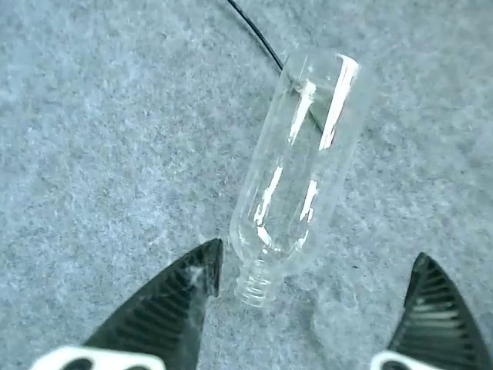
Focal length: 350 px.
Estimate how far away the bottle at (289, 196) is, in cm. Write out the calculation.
Real span ≈ 13.5 cm
Opposite edges: (256, 306), (333, 53)
Apparent span = √((333 - 256)² + (306 - 53)²) = 264 px
Depth = focal length × real span / apparent span = 350 × 13.5 / 264 = 17.9 cm
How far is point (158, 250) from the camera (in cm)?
17.8
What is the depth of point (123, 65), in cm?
18.6
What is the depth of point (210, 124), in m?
0.181
